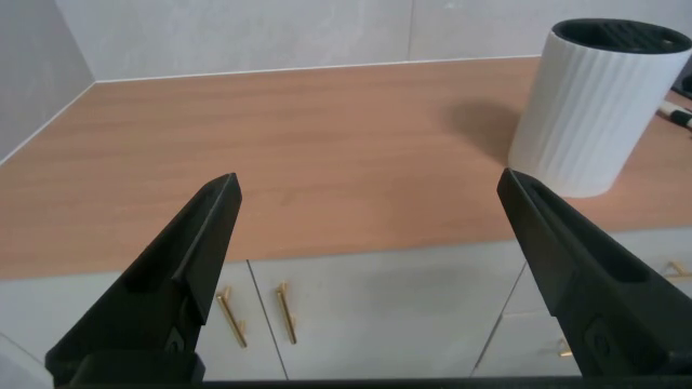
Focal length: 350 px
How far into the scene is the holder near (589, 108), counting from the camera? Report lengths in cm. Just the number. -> 39.7
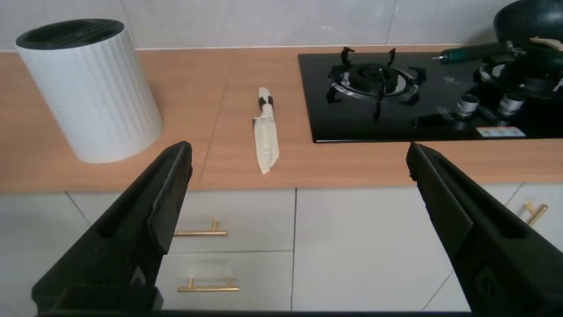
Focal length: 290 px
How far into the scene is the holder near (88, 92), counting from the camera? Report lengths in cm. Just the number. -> 39.9
